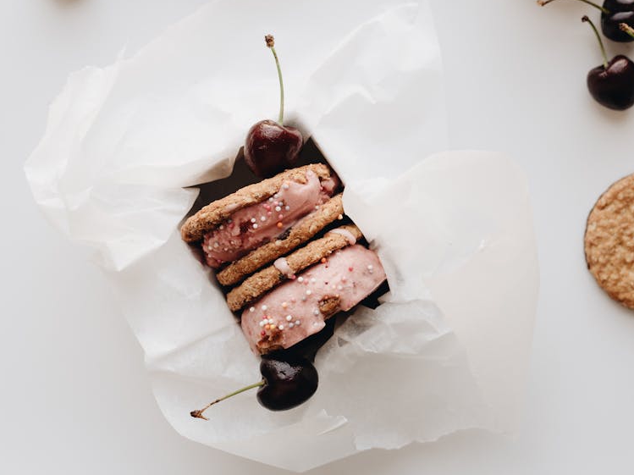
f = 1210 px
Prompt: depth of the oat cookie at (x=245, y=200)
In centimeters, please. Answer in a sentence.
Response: The camera is separated from the oat cookie at (x=245, y=200) by 49.0 centimeters.

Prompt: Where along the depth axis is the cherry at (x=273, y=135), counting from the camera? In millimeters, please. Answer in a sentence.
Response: From where the picture was taken, the cherry at (x=273, y=135) is about 505 millimeters away.

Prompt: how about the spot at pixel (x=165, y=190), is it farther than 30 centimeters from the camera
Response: Yes.

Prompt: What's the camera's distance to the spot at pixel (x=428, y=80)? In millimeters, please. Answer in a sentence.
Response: The estimated depth of the spot at pixel (x=428, y=80) from the camera is 539 millimeters.

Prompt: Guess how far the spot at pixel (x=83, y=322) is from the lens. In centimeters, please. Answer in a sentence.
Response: The spot at pixel (x=83, y=322) sits 56.7 centimeters from the camera.

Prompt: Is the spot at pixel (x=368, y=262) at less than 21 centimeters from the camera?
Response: No.

